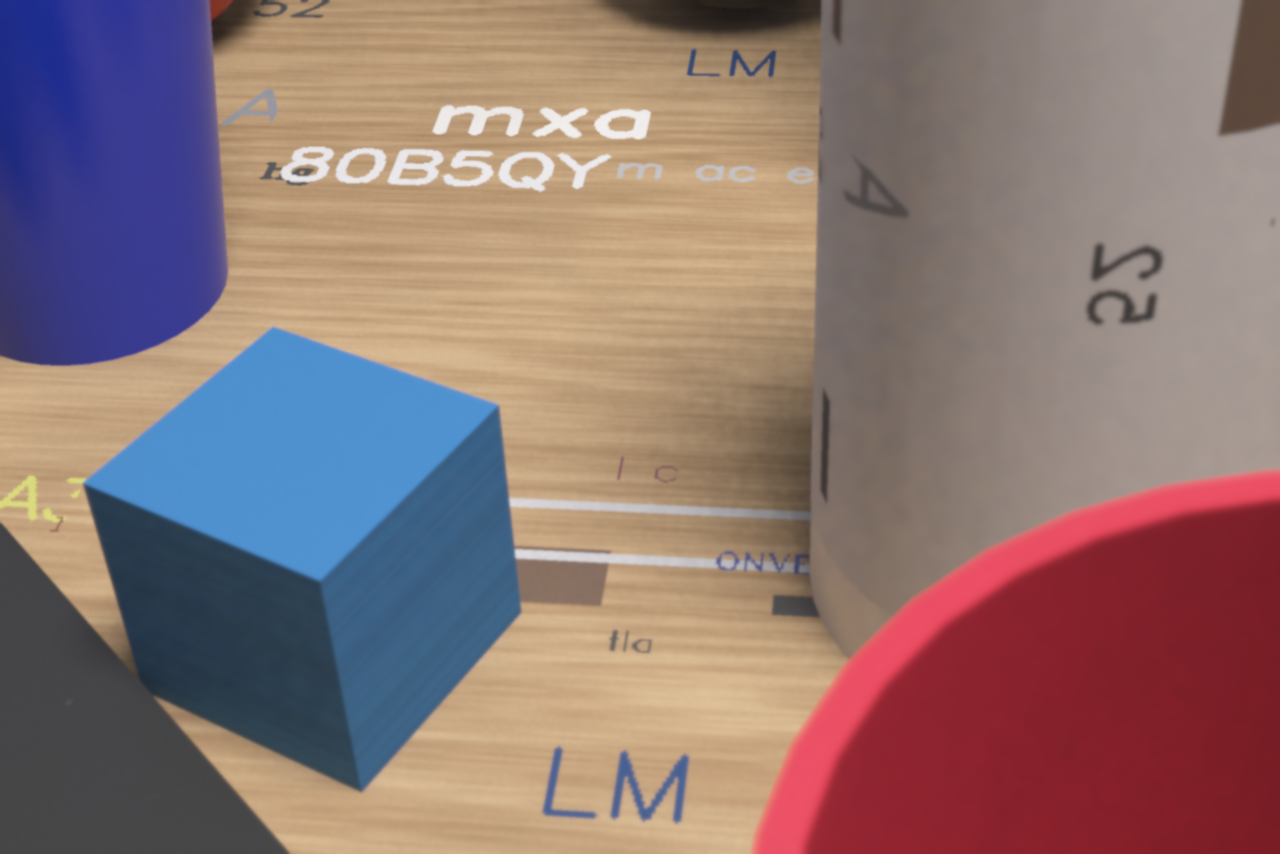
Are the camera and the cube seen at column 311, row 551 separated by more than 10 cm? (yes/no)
Yes
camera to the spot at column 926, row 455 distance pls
23.9 cm
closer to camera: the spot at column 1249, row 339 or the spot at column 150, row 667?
The spot at column 1249, row 339
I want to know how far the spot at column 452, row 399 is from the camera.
26.1 cm
